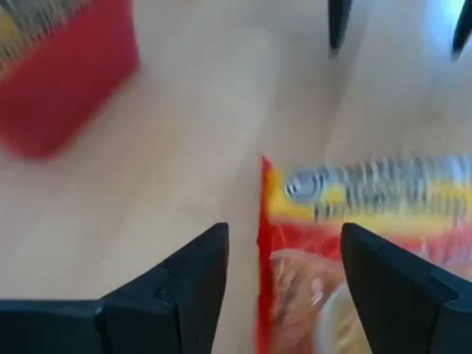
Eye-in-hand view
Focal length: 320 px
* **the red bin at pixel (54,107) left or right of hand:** left
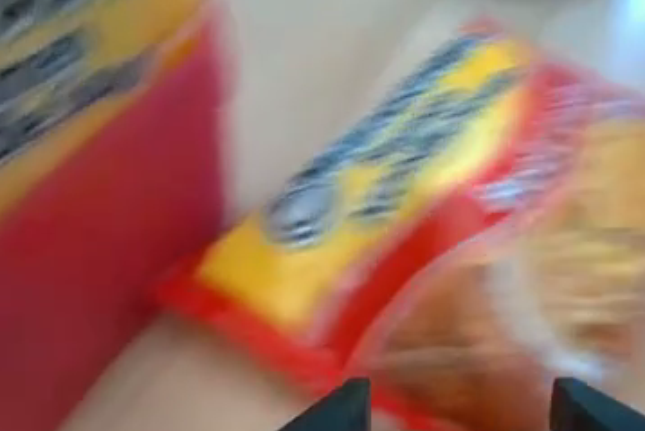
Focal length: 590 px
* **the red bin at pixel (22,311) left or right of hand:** left
